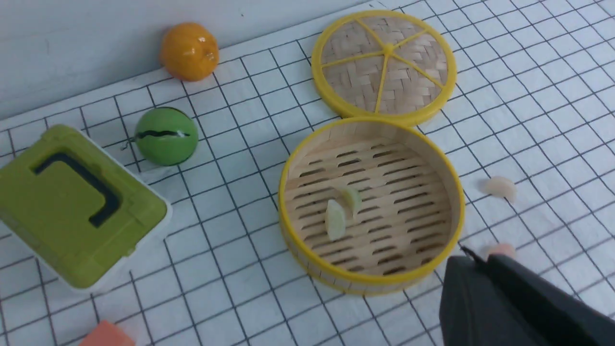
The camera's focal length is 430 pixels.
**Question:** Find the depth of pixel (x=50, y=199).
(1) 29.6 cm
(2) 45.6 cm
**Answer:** 2

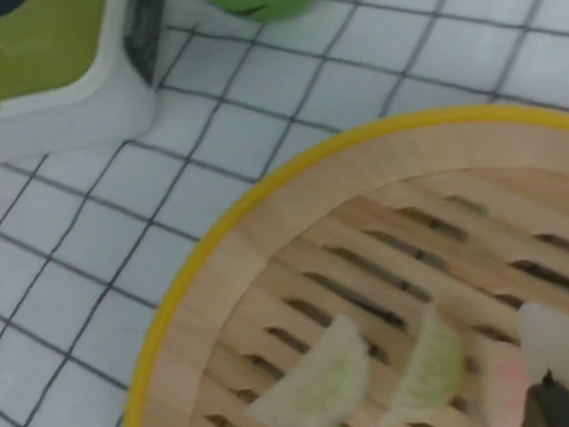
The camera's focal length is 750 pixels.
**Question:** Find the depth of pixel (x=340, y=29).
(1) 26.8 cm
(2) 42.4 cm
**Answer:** 2

